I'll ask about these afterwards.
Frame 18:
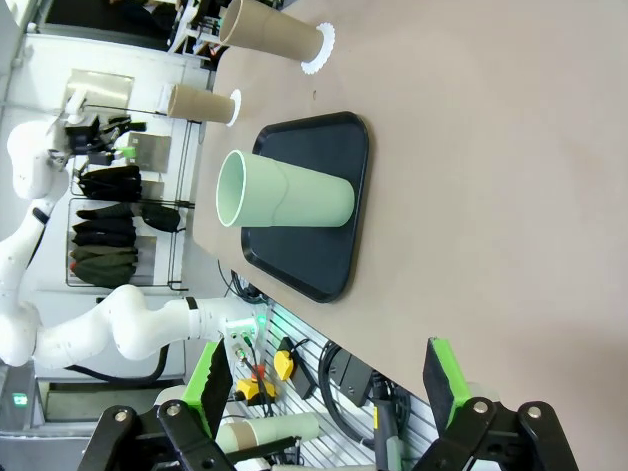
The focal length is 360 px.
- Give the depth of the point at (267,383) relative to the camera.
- Approx. 90.6 cm.
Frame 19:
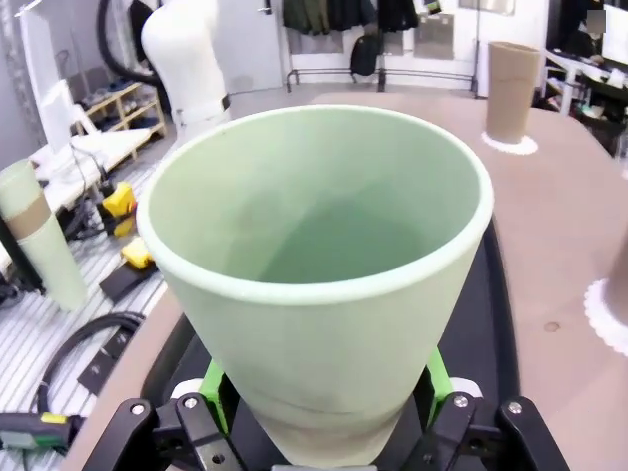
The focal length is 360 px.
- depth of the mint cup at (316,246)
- Approx. 13.9 cm.
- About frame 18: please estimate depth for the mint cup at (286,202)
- Approx. 40.1 cm.
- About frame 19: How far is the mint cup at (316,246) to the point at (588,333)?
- Approx. 26.3 cm.
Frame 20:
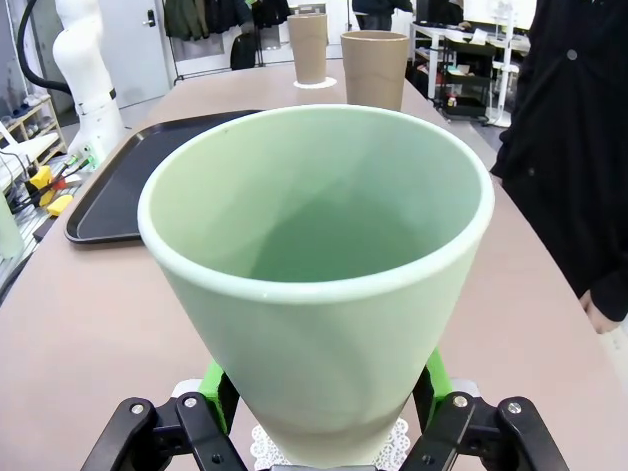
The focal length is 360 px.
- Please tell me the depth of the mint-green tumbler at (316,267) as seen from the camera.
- Approx. 13.9 cm.
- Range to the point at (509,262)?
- Approx. 30.4 cm.
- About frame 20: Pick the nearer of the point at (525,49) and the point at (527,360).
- The point at (527,360).
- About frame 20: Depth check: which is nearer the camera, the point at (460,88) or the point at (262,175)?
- The point at (262,175).
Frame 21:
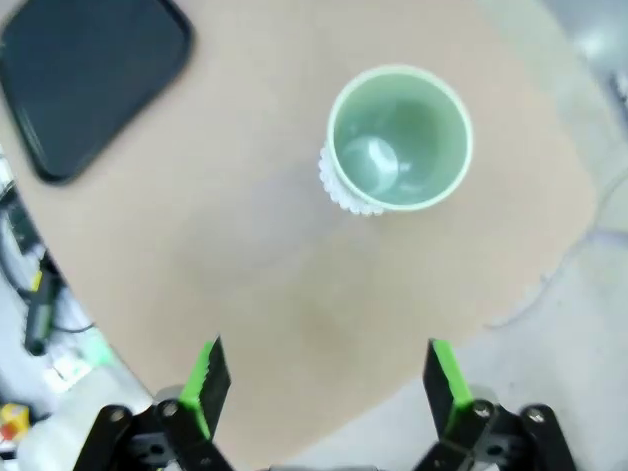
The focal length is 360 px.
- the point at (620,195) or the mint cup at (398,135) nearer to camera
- The mint cup at (398,135).
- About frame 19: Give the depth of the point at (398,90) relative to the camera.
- Approx. 362.1 cm.
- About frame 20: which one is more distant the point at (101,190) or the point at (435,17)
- The point at (435,17).
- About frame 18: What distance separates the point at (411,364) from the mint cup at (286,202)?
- Approx. 22.7 cm.
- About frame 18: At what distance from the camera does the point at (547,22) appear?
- Approx. 24.7 cm.
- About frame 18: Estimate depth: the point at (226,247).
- Approx. 83.0 cm.
